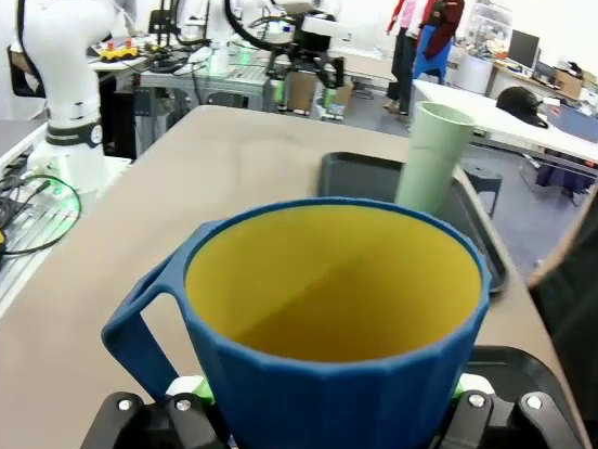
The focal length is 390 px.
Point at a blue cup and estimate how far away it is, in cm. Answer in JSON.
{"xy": [323, 390], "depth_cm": 6.4}
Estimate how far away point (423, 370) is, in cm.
6.8
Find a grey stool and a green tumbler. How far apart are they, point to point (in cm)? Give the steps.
Grey stool: at (484, 181), depth ≈ 206.6 cm
Green tumbler: at (441, 130), depth ≈ 49.7 cm
Offset in the image plane ≈ 68.2 cm
Depth offset = 206.6 − 49.7 = 156.9 cm
Distance = √(offset in the image plane² + depth offset²) = √(68.2² + 156.9²) = 171.1 cm
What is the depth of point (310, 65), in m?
0.677
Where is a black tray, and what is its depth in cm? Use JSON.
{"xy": [354, 176], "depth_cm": 65.8}
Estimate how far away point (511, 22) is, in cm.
401.4
